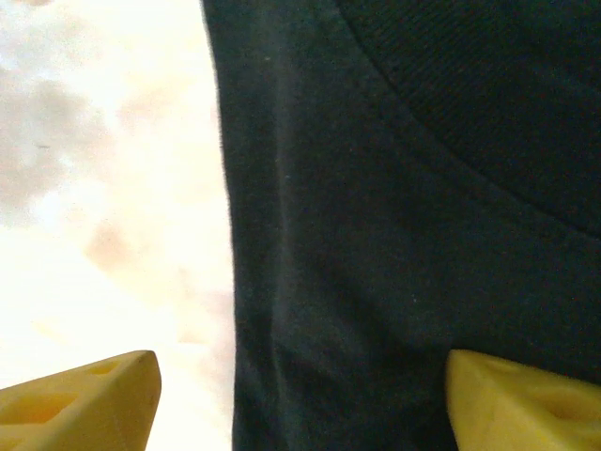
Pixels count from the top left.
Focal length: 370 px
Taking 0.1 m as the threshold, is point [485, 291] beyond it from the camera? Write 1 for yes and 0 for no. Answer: 0
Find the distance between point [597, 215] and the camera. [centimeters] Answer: ~7.3 cm.
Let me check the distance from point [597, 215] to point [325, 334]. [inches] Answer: ~2.6 in.
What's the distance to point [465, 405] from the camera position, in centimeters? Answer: ~8.4 cm.
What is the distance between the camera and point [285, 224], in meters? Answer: ~0.104 m.
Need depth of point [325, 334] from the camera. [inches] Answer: ~3.9 in.
